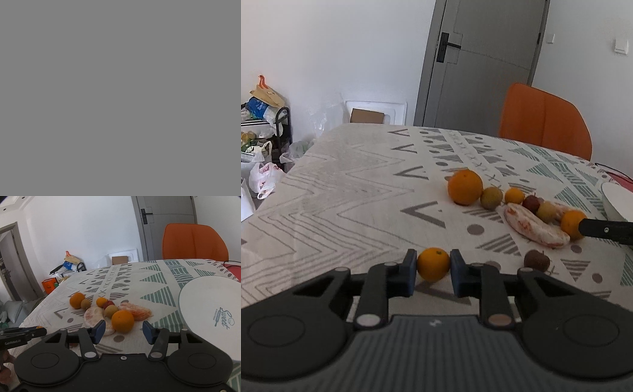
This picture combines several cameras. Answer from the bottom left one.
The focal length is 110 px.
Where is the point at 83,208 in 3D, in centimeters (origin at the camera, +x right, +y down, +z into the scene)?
(-62.3, -133.4, 125.6)

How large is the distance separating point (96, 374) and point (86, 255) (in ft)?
6.307

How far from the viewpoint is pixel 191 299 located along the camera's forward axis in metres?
0.177

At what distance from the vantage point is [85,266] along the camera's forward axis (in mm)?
1837

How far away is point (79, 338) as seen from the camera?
0.244 ft

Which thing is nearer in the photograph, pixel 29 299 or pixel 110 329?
pixel 110 329

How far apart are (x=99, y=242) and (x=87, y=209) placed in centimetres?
60.1

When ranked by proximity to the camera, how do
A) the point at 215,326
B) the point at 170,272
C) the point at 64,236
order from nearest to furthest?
the point at 215,326
the point at 170,272
the point at 64,236

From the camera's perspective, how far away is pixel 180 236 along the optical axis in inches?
21.68

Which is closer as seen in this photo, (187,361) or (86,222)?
(187,361)

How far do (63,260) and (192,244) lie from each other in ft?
6.720

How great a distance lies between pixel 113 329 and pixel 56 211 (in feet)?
7.251

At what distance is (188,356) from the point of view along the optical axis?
4.9cm

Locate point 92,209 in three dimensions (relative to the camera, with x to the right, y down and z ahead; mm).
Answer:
(-462, -1282, 1258)

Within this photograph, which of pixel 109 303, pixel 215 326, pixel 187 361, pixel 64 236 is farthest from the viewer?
pixel 64 236

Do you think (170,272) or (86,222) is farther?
(86,222)

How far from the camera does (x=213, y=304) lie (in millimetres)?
173

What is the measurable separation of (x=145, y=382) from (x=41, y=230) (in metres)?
2.551

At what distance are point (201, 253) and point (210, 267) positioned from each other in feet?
1.169

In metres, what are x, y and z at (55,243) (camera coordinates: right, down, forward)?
(-1.278, -0.969, 1.645)

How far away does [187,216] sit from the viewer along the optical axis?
1.079 metres

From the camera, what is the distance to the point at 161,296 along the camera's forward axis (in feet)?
0.784

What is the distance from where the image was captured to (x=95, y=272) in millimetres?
468
